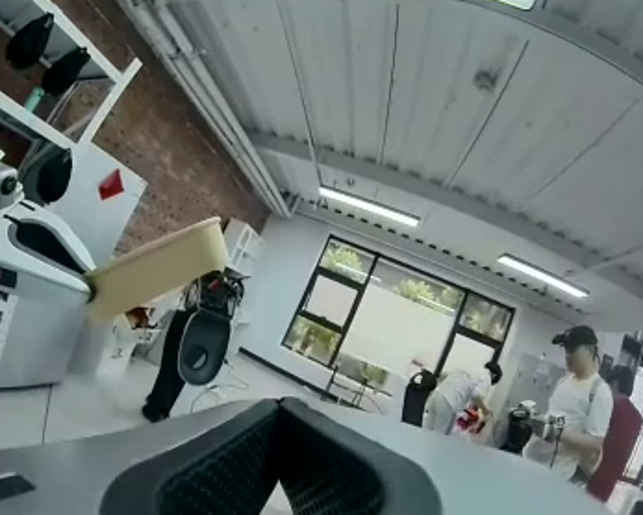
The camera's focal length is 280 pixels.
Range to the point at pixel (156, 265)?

0.22 meters

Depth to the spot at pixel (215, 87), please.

2.03 meters

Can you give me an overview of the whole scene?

The camera is tilted in a bright room with a white ceiling, strip lights and a large black-framed window. On the left are a brick wall, white shelves and a white machine with a pale yellow part sticking out. On the right, a person in a cap and white T-shirt stands holding something, and another person in white bends over nearby.

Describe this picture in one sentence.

A tilted view of a bright workshop-like room shows people at the right, robotic-looking equipment at the left, and a dark gripper at the bottom edge.

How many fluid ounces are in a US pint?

16 fluid ounces

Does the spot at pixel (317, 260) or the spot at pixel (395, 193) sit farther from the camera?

the spot at pixel (317, 260)

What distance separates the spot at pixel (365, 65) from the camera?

1.80 meters

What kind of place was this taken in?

It was taken indoors, in a bright room that looks like a workshop or lab.

